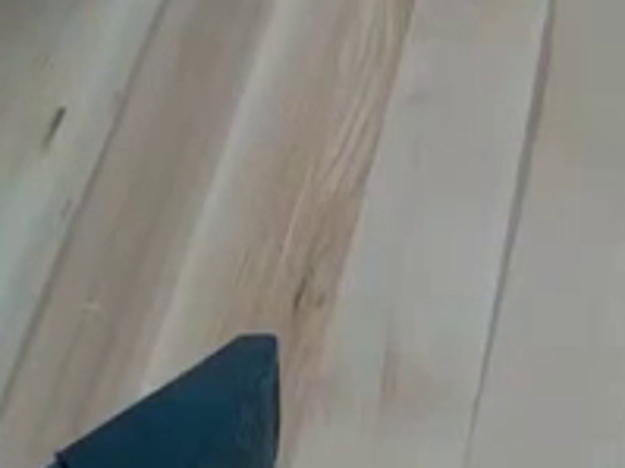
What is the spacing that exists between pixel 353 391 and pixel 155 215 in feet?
0.25

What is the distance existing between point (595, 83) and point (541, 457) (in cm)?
12.7

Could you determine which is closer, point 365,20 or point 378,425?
point 378,425

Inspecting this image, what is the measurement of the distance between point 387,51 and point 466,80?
0.088 ft

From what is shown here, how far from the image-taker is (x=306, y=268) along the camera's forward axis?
0.955 ft

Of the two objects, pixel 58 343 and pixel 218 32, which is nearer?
pixel 58 343

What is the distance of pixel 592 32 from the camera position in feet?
1.10

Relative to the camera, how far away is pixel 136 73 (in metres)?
0.32

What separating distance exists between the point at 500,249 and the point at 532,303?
1.9 centimetres

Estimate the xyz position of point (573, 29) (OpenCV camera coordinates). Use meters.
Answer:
(0.088, -0.069, 0.337)

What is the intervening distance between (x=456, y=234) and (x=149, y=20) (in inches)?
4.71

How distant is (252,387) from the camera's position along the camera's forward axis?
0.306 ft

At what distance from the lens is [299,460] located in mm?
266

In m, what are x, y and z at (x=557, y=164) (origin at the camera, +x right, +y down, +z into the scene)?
(0.077, -0.022, 0.312)

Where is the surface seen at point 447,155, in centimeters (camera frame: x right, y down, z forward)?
(4.2, -2.4, 31.1)

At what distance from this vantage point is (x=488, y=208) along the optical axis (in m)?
0.30

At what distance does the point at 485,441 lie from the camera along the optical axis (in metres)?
0.27

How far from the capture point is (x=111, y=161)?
0.30 metres

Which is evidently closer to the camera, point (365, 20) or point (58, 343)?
point (58, 343)

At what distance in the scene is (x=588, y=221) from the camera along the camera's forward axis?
11.96 inches

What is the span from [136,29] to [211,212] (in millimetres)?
70
